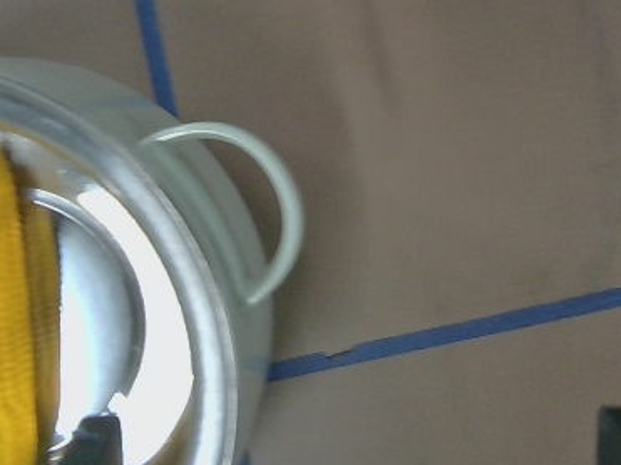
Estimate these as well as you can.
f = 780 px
Q1. How far must you still advance to be level with the pot at 169,280 (centimeters)?
A1. 11.1 centimeters

Q2. What lateral offset do the fingertips have to make up to be aligned with the pot at 169,280 (centimeters)?
A2. 5.8 centimeters left

